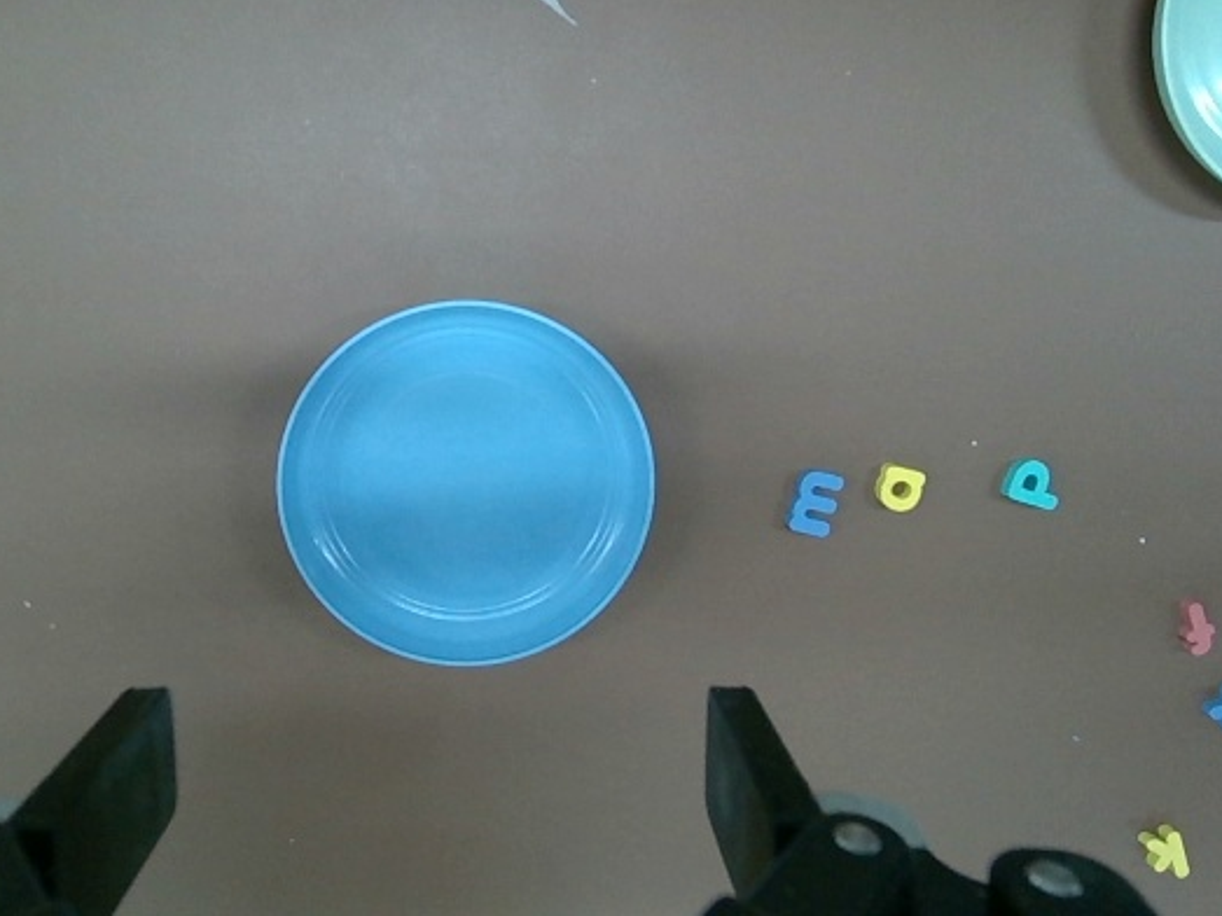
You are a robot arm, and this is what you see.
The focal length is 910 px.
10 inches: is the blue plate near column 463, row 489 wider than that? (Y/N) N
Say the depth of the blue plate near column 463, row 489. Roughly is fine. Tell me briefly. The blue plate near column 463, row 489 has a depth from the camera of 19 inches.
